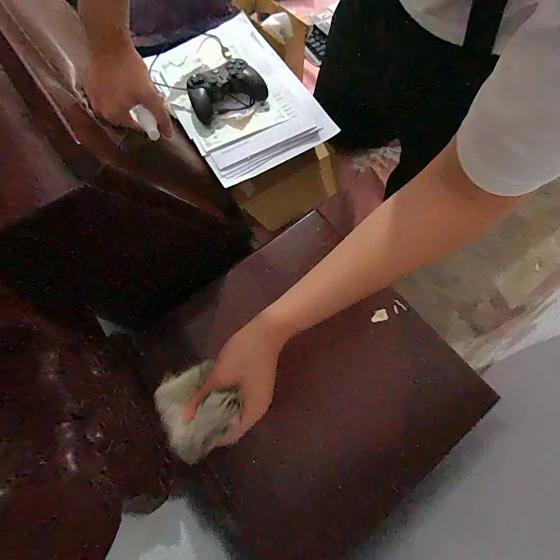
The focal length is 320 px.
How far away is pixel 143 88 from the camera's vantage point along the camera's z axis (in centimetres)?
41.5

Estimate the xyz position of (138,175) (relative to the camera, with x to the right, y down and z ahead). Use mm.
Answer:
(-270, -200, 602)

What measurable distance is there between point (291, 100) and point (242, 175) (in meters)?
0.20

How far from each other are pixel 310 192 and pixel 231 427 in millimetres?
542

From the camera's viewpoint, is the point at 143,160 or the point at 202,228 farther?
the point at 202,228

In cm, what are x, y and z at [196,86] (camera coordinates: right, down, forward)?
(-15.6, -36.3, 59.0)

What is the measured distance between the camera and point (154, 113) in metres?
0.43

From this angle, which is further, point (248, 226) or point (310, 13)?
point (310, 13)

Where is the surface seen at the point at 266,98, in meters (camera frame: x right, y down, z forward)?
(-0.027, -0.361, 0.628)

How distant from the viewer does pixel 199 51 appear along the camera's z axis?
68.6 centimetres

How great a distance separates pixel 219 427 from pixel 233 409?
0.072 ft

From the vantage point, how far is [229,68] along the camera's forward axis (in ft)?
2.00

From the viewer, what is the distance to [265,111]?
62.4 cm

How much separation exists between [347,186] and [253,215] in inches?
9.97

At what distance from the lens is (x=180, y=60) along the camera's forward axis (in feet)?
2.21

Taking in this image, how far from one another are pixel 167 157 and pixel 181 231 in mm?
147

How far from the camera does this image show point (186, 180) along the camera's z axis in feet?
2.12

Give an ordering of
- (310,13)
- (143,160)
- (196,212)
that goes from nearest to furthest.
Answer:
(143,160)
(196,212)
(310,13)

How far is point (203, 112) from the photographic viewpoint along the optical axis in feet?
1.99

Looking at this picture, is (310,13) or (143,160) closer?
(143,160)

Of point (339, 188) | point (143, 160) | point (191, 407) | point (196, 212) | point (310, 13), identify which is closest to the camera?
point (191, 407)

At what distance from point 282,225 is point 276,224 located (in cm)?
1.3

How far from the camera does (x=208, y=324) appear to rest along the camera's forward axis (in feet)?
2.10
